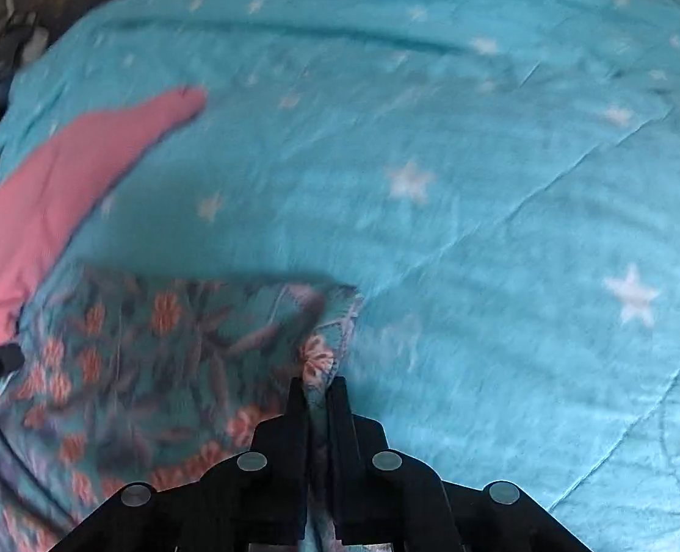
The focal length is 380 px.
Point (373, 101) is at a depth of 0.211 m.
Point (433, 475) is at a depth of 0.072 m.
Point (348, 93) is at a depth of 0.225 m.
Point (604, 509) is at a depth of 0.083 m.
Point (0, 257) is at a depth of 0.189 m.
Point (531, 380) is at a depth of 0.111 m.
